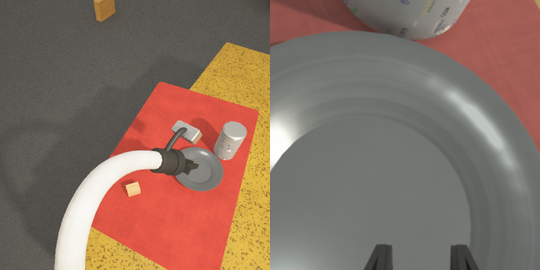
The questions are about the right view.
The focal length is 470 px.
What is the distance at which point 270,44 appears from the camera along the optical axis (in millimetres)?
203

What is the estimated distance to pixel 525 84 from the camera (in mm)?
234

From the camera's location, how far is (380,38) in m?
0.198

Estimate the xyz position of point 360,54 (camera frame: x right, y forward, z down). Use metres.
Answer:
(-0.019, 0.196, -0.034)

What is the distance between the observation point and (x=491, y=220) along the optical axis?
0.634ft

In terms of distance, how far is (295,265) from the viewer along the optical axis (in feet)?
0.556

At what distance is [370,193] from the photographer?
18.7cm

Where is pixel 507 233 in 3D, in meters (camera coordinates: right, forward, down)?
(0.042, 0.190, 0.040)

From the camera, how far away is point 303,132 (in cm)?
18.8

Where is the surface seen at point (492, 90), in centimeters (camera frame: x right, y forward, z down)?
(3.9, 20.5, -1.9)

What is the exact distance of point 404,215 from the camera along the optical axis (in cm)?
18.8

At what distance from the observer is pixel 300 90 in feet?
0.612

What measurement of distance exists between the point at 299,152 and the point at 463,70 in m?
0.079

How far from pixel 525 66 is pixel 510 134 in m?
0.053

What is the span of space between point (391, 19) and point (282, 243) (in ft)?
0.341
